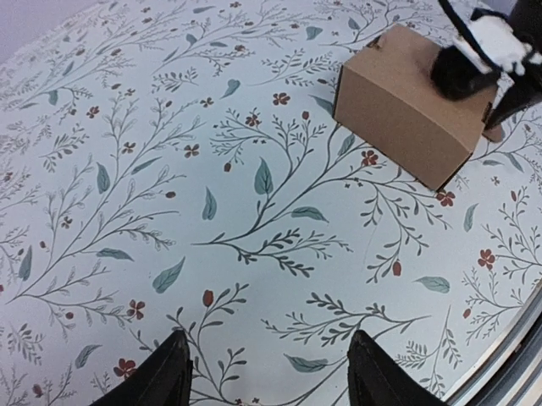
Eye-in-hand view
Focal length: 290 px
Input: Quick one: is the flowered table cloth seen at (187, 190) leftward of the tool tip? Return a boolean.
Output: true
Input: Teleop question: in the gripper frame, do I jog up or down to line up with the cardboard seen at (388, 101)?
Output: up
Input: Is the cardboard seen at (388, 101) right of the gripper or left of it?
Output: right
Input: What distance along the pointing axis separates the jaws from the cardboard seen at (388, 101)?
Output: 133 millimetres
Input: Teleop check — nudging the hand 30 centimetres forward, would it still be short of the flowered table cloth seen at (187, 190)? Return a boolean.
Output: false
